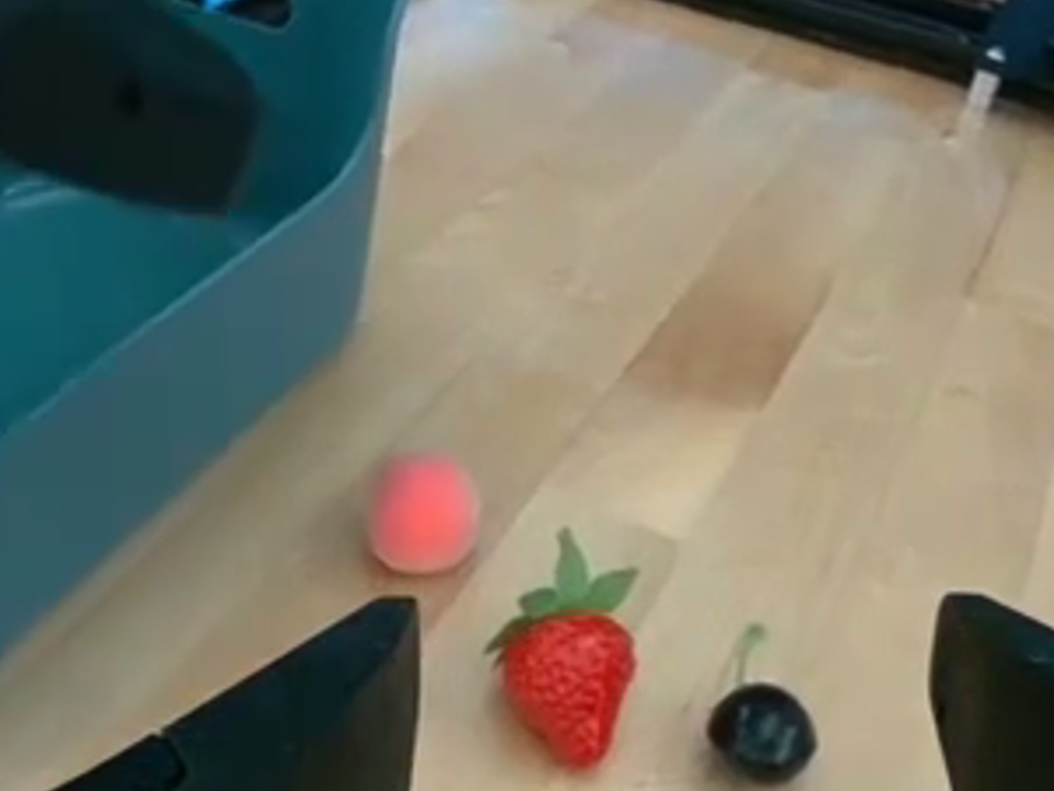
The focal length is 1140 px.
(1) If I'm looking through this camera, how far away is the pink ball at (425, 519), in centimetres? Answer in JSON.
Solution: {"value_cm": 30.3}
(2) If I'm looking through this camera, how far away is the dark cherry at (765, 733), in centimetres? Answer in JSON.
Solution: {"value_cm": 26.4}
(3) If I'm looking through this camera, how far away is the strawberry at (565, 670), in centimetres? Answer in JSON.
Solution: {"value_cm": 26.6}
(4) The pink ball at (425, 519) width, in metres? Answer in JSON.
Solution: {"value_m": 0.029}
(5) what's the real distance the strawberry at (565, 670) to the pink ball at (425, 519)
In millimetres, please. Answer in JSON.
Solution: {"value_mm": 62}
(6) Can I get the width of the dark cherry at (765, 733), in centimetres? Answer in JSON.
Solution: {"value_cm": 2.2}
